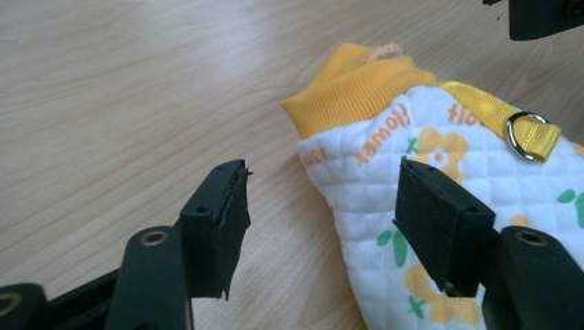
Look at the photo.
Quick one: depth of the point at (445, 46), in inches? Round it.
11 inches.
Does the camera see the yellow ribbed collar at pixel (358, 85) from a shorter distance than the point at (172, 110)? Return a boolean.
True
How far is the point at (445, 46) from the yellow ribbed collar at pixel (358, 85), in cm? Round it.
19 centimetres.
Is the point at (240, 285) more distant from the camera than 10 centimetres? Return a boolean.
True
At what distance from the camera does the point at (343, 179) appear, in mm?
129 millimetres.
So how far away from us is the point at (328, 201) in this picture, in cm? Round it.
14 centimetres.
